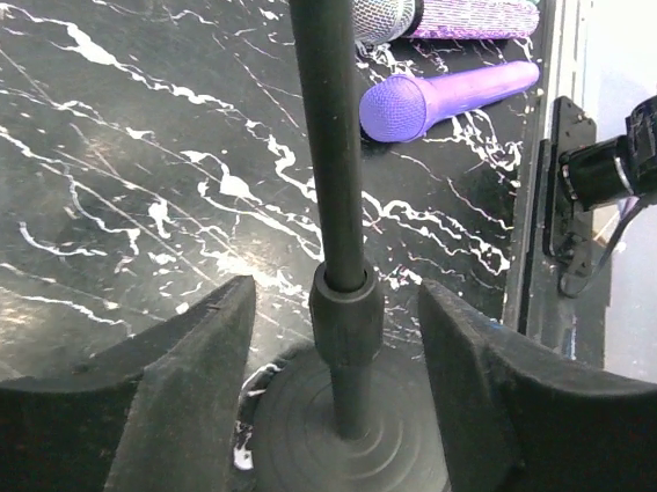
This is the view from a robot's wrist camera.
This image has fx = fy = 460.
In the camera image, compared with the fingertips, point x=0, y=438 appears lower.
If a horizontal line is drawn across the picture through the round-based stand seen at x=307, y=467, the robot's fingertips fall above it.
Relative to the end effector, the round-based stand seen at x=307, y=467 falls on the left.
